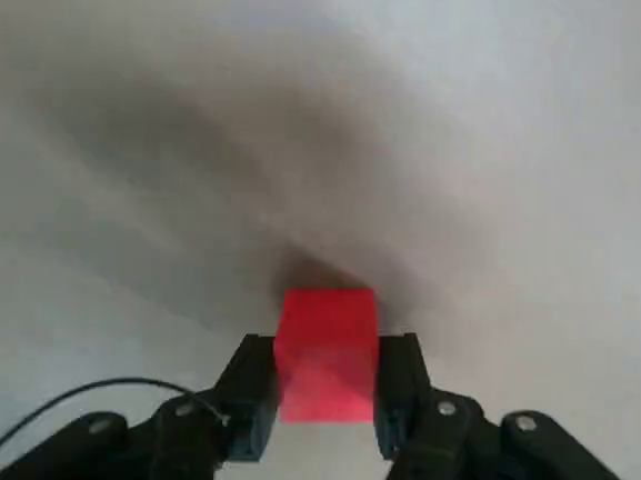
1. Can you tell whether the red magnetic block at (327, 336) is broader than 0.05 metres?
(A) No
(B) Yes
(A)
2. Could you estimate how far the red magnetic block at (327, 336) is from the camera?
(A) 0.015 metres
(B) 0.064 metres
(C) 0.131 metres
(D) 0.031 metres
(C)
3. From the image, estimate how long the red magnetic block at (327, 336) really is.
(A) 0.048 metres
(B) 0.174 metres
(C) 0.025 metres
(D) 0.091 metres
(A)
